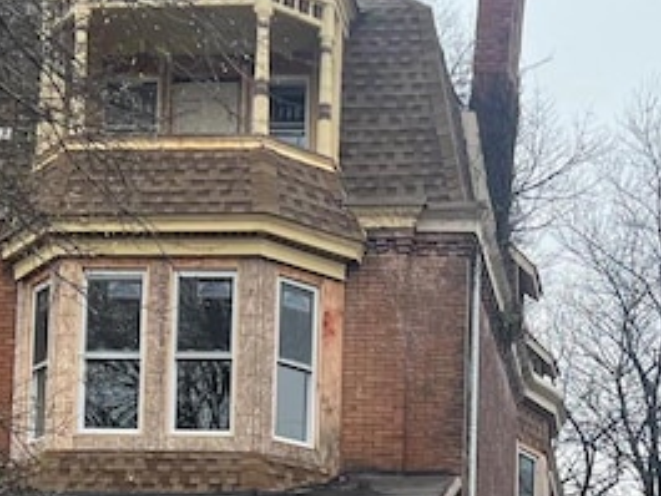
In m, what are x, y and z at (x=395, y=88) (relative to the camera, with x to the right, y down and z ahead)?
(0.70, -1.73, 24.46)

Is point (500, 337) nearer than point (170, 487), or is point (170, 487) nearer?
point (170, 487)

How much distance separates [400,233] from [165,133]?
266cm

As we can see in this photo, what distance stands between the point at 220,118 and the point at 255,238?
2.19 metres

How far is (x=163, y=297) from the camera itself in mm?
22425

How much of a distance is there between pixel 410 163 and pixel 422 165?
0.14m

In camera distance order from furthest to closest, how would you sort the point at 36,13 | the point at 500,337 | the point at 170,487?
the point at 500,337, the point at 170,487, the point at 36,13

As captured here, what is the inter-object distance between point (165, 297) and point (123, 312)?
53 cm

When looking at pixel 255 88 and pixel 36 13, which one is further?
pixel 255 88

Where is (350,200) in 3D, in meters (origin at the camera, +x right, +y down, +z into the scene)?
(0.21, -0.49, 23.42)

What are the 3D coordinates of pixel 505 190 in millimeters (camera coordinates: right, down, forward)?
(2160, -706, 27884)

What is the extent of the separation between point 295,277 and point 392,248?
1.23 m

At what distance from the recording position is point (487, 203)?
2526 centimetres

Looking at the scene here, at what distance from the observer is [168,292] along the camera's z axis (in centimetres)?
2245

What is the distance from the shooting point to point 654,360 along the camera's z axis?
43.1m

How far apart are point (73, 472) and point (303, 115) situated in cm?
487

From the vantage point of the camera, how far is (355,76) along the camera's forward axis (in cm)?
2464

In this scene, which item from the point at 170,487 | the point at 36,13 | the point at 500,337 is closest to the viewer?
the point at 36,13

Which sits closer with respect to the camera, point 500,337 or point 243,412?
point 243,412

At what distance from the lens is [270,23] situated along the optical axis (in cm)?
2333

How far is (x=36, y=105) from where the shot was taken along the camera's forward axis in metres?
10.5

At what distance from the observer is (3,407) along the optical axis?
2285 centimetres

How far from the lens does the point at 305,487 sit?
22333 mm
